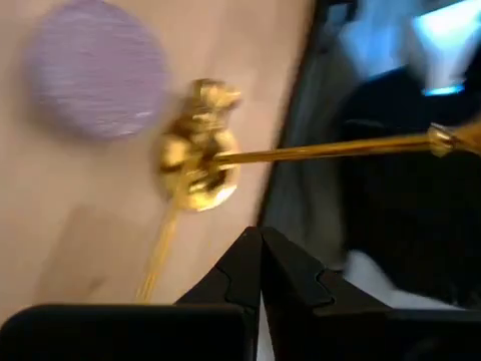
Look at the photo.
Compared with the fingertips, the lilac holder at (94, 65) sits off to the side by 71 mm to the left.
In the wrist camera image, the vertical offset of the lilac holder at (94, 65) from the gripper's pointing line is 56 mm up.
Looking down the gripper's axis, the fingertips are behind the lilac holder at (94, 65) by 59 mm.
